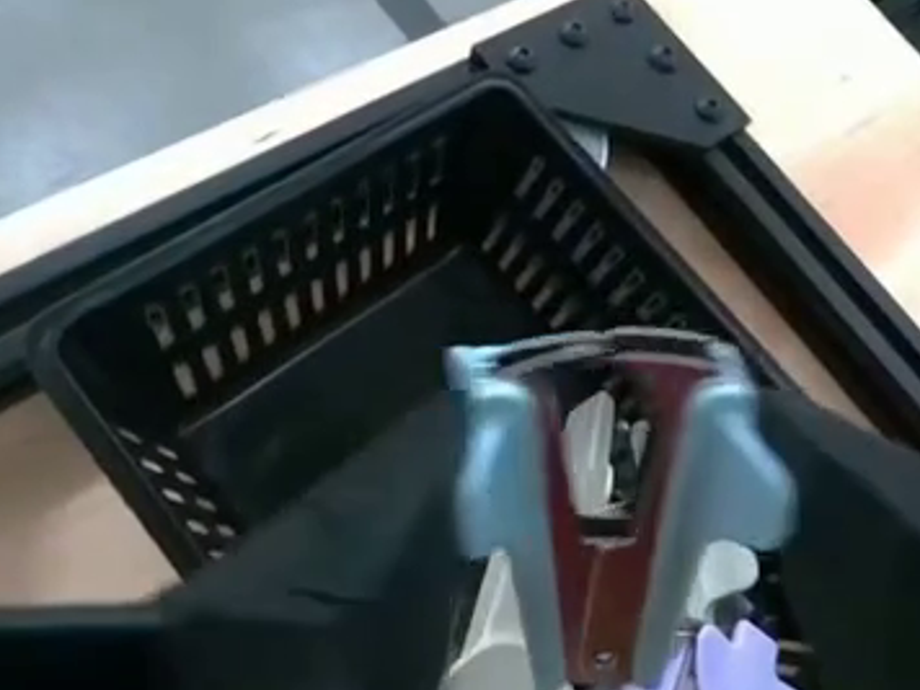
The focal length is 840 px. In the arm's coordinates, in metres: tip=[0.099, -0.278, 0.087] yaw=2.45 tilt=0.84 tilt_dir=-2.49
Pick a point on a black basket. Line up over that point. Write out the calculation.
Black basket: at (301, 329)
Where the gripper would land: (627, 421)
Offset right in the image ≈ -0.049 m
Offset up in the image ≈ 0.047 m
Image right, in the arm's axes = (cos(yaw), sin(yaw)) = (cos(2.45), sin(2.45)) = (-0.770, 0.638)
Image up, in the arm's axes = (-sin(yaw), cos(yaw)) = (-0.638, -0.770)
Move = offset right × image right + offset up × image up = -0.049 × (-0.770, 0.638) + 0.047 × (-0.638, -0.770) = (0.008, -0.067) m
Goal = tip + move = (0.099, -0.278) + (0.008, -0.067) = (0.107, -0.345) m
Distance to move = √(0.008² + (-0.067)²) = 0.067 m
Lined up already (within 0.02 m)? 0.067 ≥ 0.02, so no
